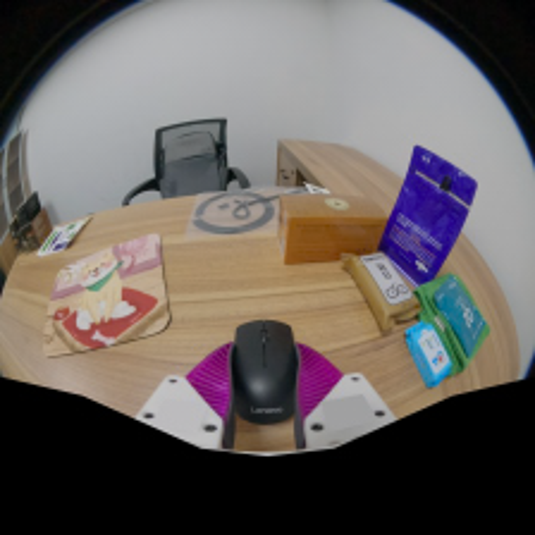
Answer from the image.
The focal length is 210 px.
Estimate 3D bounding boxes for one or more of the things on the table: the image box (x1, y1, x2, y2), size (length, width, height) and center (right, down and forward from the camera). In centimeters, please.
brown clay package: [342, 253, 420, 334]; [11.6, 6.7, 3.4]; [14.6, 2.6, 24.6] cm

